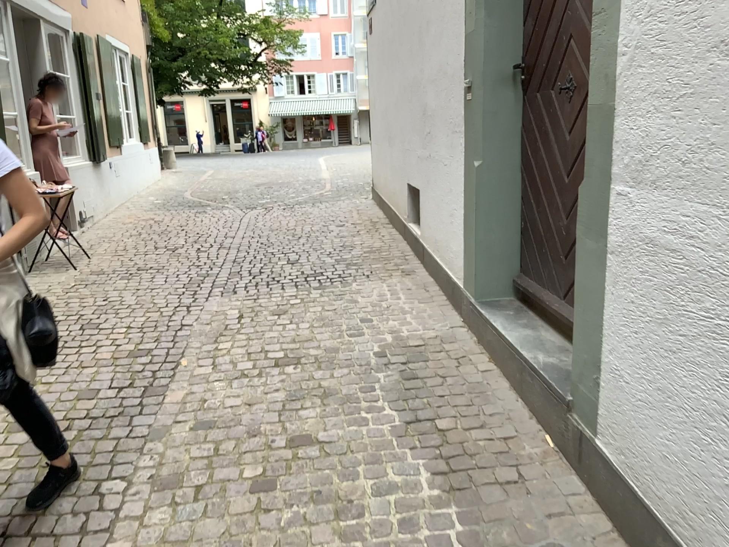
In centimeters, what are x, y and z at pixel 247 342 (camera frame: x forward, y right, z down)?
(360, -66, 40)

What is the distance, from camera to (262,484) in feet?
7.44

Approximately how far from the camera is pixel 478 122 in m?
3.32

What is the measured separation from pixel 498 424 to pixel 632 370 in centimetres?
87

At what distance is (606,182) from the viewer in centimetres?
189

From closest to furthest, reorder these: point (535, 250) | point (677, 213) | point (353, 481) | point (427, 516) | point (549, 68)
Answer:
point (677, 213) < point (427, 516) < point (353, 481) < point (549, 68) < point (535, 250)

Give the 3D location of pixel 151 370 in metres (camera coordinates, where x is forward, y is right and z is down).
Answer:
(3.30, -1.13, 0.53)

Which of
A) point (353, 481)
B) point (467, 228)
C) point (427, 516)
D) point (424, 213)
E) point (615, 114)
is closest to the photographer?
point (615, 114)

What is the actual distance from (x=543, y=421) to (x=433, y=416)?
0.47m

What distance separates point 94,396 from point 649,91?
2.77m

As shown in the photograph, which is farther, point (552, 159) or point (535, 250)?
point (535, 250)

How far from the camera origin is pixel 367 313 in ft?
13.0

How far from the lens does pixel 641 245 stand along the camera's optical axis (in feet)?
5.65

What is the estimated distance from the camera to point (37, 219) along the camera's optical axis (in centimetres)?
185

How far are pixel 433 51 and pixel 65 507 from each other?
349 centimetres

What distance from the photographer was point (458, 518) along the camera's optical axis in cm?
202

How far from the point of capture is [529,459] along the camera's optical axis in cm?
232

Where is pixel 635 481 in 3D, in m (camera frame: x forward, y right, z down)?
(1.83, 0.83, 0.63)

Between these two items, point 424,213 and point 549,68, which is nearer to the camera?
point 549,68

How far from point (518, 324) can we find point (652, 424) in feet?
4.39

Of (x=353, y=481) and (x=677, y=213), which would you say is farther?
(x=353, y=481)

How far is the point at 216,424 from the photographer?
271 centimetres

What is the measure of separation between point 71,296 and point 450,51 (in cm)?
330
